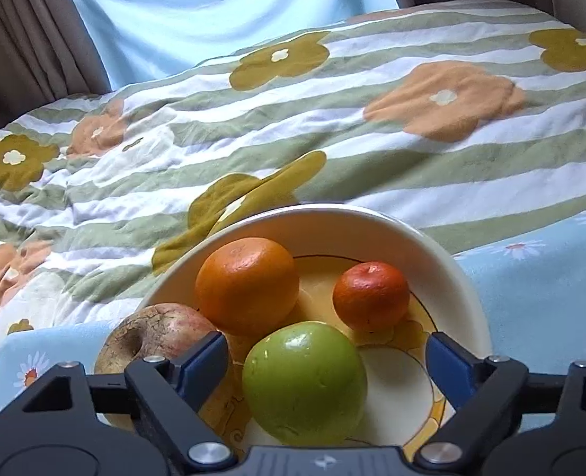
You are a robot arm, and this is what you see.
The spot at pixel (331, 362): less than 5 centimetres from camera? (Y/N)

N

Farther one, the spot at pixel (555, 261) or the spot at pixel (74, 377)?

spot at pixel (555, 261)

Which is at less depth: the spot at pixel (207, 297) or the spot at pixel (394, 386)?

spot at pixel (394, 386)

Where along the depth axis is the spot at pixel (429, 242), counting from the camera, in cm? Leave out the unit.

19.1

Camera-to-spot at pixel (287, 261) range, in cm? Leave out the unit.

21.0

